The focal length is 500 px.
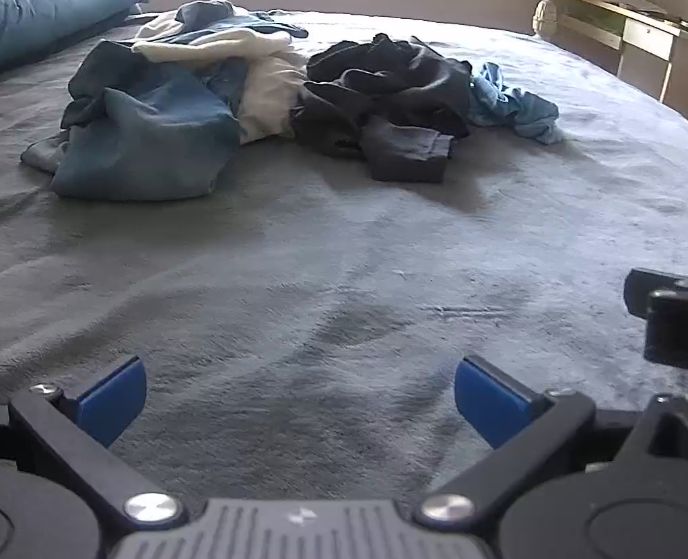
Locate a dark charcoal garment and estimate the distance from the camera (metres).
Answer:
[384,107], 0.576 metres

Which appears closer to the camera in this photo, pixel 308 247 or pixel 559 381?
pixel 559 381

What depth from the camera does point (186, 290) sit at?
368mm

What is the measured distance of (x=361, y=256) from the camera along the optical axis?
41.8 cm

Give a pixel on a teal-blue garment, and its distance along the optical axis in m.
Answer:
(142, 141), 0.481 m

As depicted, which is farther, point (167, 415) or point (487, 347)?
point (487, 347)

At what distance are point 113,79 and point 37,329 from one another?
0.371m

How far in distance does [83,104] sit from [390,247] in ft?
1.442

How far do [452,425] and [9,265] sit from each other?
38.4 centimetres

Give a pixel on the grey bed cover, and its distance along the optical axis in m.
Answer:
(297, 269), 0.397 m

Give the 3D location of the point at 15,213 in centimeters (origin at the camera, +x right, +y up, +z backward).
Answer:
(-34.8, 6.5, -44.6)

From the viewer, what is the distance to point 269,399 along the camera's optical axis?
0.948ft

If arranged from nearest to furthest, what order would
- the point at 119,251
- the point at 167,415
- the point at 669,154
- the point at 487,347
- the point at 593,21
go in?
1. the point at 167,415
2. the point at 487,347
3. the point at 119,251
4. the point at 669,154
5. the point at 593,21

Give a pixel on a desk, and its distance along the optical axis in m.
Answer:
(654, 36), 1.368 m

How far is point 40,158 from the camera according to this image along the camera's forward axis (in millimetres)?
528

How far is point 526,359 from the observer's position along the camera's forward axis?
327 mm

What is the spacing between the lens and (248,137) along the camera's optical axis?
586mm

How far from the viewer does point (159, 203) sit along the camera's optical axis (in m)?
0.481

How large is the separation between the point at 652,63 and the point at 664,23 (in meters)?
0.163

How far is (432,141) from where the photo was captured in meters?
0.529

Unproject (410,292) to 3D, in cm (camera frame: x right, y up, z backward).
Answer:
(5.1, -1.0, -38.2)
